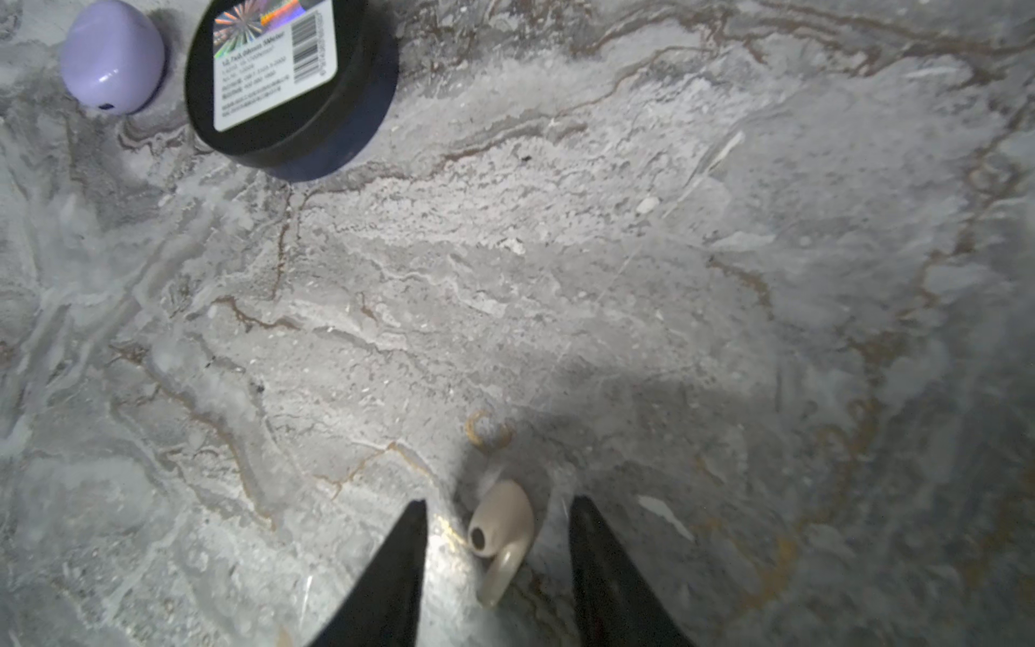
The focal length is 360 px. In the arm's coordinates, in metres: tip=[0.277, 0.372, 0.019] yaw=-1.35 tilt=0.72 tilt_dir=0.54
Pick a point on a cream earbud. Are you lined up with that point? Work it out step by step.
Cream earbud: at (501, 531)
Spot straight below the gripper: (504, 522)
Error right in the picture ≈ -0.001 m
Error up in the picture ≈ -0.003 m
Picture right, in the arm's axes = (cos(yaw), sin(yaw)) = (cos(-1.35), sin(-1.35)) = (0.219, -0.976)
Picture up, in the arm's axes = (-sin(yaw), cos(yaw)) = (0.976, 0.219)
Move = error right × picture right + error up × picture up = -0.001 × (0.219, -0.976) + (-0.003) × (0.976, 0.219) = (-0.003, 0.000) m
Goal = tip + move = (0.277, 0.372) + (-0.003, 0.000) = (0.274, 0.372) m
Length of the move = √((-0.003)² + 0.000²) = 0.003 m
Lined up (within 0.02 m)? 0.003 < 0.02, so yes
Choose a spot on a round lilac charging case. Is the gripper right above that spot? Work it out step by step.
Round lilac charging case: at (113, 52)
Spot straight below the gripper: (504, 522)
Error right in the picture ≈ -0.186 m
Error up in the picture ≈ 0.176 m
Picture right, in the arm's axes = (cos(yaw), sin(yaw)) = (cos(-1.35), sin(-1.35)) = (0.219, -0.976)
Picture up, in the arm's axes = (-sin(yaw), cos(yaw)) = (0.976, 0.219)
Move = error right × picture right + error up × picture up = -0.186 × (0.219, -0.976) + 0.176 × (0.976, 0.219) = (0.131, 0.220) m
Goal = tip + move = (0.277, 0.372) + (0.131, 0.220) = (0.408, 0.592) m
Length of the move = √(0.131² + 0.220²) = 0.256 m
Lined up (within 0.02 m)? 0.256 ≥ 0.02, so no
